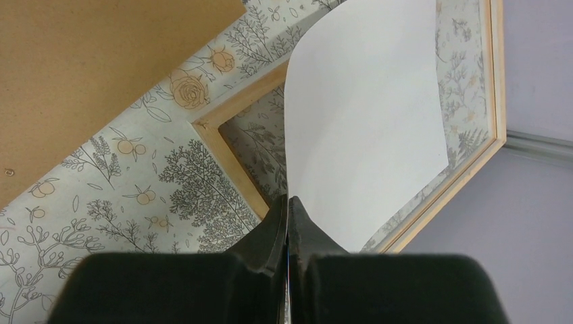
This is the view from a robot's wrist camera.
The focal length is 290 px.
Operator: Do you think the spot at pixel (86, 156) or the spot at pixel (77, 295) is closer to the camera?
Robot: the spot at pixel (77, 295)
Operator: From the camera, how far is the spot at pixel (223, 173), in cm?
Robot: 28.1 cm
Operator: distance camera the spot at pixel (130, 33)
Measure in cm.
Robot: 20.8 cm
